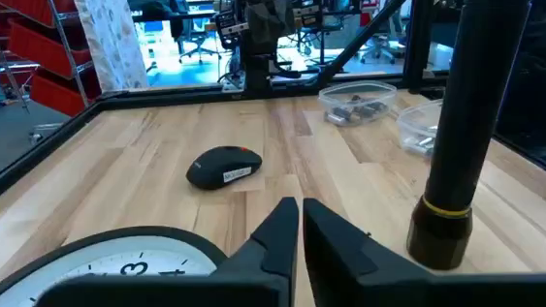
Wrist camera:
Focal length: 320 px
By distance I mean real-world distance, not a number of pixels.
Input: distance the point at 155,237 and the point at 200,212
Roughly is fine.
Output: around 9cm
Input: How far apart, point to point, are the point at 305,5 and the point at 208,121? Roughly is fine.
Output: around 29cm
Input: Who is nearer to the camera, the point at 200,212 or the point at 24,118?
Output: the point at 200,212
